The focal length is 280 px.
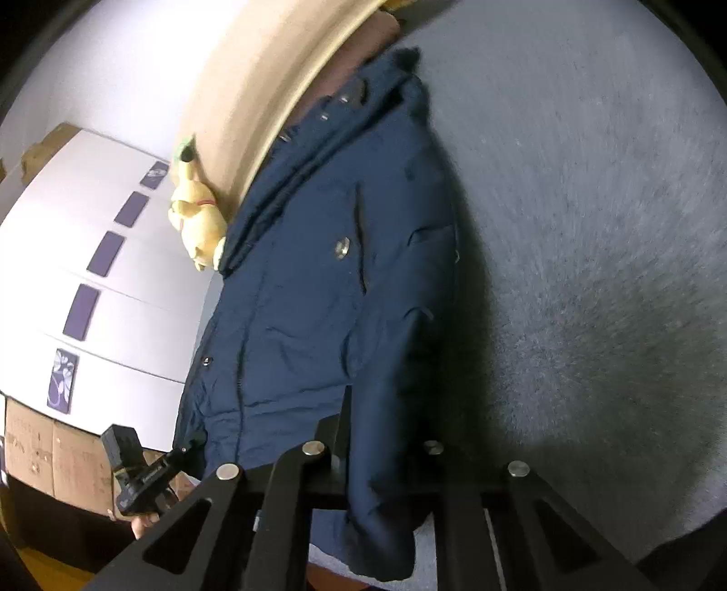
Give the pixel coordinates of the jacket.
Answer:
[318,296]

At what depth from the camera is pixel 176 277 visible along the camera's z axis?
121.9 cm

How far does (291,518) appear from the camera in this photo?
0.169 ft

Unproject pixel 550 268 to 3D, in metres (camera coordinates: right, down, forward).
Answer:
(0.075, -0.019, 0.095)

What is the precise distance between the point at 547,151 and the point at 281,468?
0.181 meters

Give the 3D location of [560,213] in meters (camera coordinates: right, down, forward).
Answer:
(0.086, -0.045, 0.095)

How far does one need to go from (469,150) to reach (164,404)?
1.378 m

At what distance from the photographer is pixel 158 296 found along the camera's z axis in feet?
3.647

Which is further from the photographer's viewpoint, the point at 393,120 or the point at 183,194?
the point at 183,194

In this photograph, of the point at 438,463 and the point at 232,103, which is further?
the point at 232,103

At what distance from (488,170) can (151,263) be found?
1561 mm

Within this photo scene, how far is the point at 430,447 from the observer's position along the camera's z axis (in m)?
0.085

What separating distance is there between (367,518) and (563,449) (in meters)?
0.070

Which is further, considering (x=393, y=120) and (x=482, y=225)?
(x=393, y=120)

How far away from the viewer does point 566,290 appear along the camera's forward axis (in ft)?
0.286

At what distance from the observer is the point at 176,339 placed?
112.4cm

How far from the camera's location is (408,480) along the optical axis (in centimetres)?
7.3

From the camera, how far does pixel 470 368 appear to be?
0.363 feet
